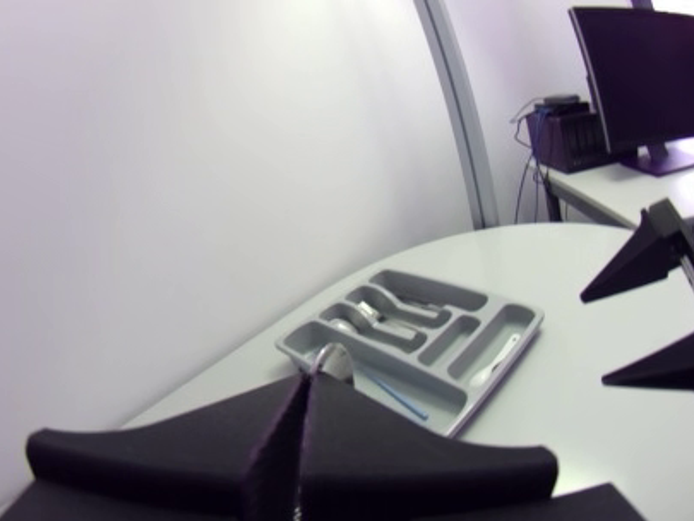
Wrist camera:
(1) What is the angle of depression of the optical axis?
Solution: about 22 degrees
